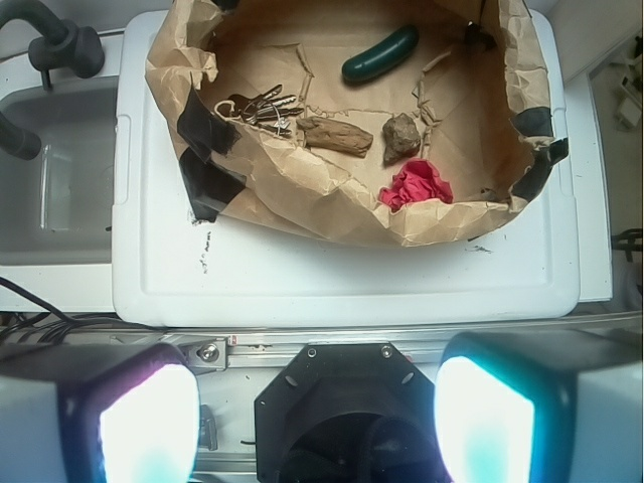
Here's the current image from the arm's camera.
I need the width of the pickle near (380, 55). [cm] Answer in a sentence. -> The pickle near (380, 55) has a width of 2.6cm.
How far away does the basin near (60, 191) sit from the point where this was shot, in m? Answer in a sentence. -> From the viewpoint of this photo, the basin near (60, 191) is 0.295m away.
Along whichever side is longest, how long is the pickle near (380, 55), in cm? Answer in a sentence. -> Lengthwise, the pickle near (380, 55) comes in at around 8.0cm.
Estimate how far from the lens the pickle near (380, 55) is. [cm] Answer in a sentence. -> The pickle near (380, 55) is at a depth of 28.0cm.
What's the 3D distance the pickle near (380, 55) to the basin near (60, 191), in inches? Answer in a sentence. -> A string stretched from the pickle near (380, 55) to the basin near (60, 191) would measure 12.4in.
